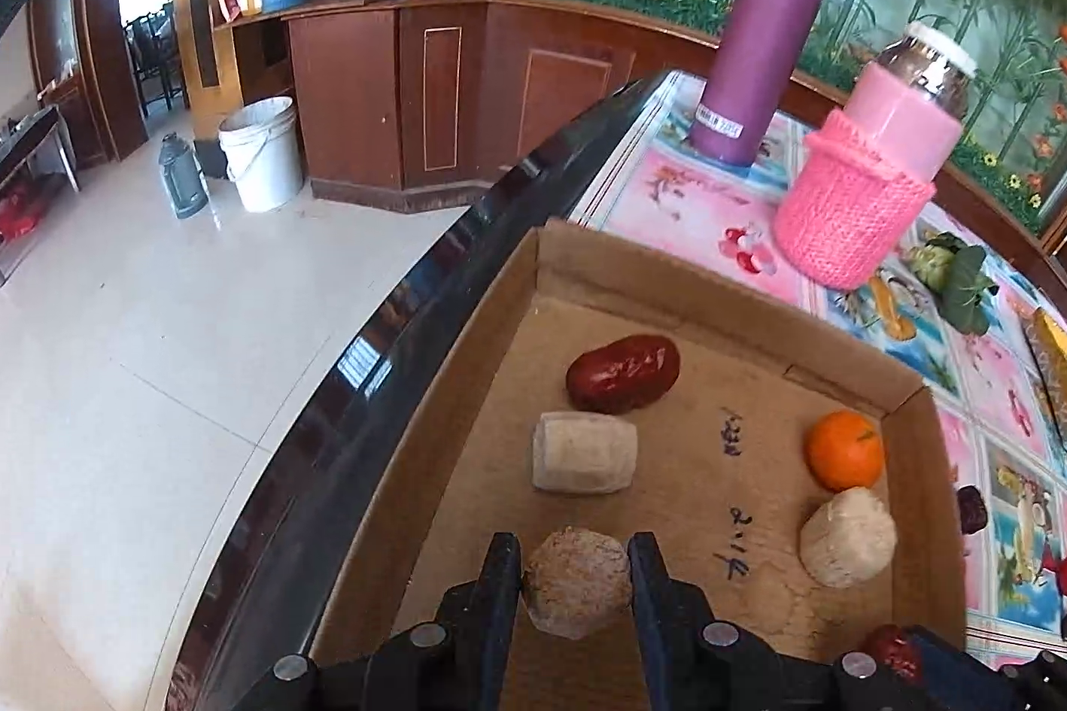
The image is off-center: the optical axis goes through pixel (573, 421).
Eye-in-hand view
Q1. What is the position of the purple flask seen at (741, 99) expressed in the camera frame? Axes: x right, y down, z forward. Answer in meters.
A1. (0.133, -0.258, 0.283)

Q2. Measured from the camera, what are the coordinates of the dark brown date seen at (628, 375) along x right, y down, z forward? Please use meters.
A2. (0.019, -0.017, 0.163)

